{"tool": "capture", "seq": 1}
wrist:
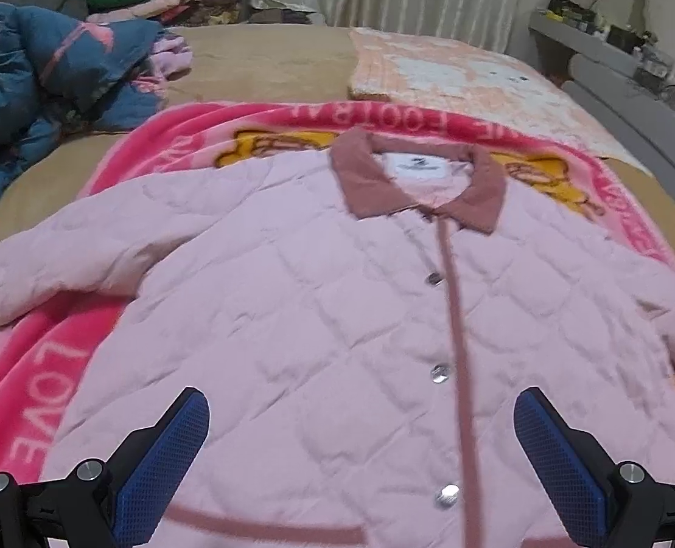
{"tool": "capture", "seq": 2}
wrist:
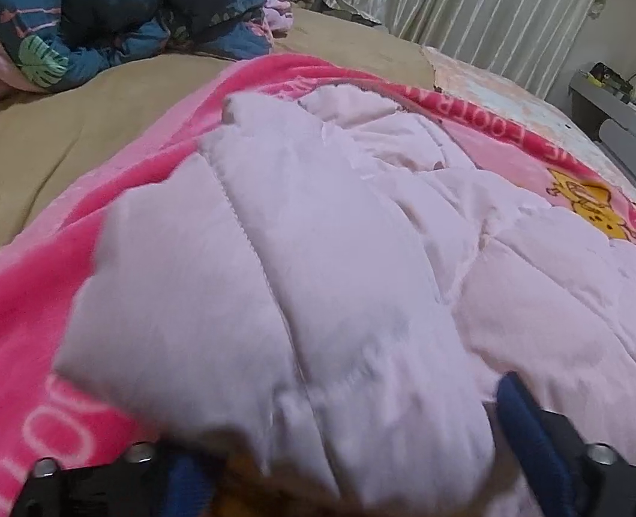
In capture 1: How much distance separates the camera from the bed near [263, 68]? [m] Measured from the camera, the bed near [263, 68] is 0.88m away.
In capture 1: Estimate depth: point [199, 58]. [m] The z-distance from the camera to point [199, 58] is 0.97m.
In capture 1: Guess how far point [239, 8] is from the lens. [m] Looking through the camera, point [239, 8] is about 1.92m away.
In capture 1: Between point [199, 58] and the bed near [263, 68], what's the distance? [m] The vector from point [199, 58] to the bed near [263, 68] has a length of 0.28m.
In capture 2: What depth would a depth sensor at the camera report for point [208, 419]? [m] Point [208, 419] sits 0.08m from the camera.
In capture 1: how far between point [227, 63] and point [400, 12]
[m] From point [227, 63] to point [400, 12] it is 1.86m.
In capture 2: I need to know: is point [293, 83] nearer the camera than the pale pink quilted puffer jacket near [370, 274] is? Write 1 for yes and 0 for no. 0
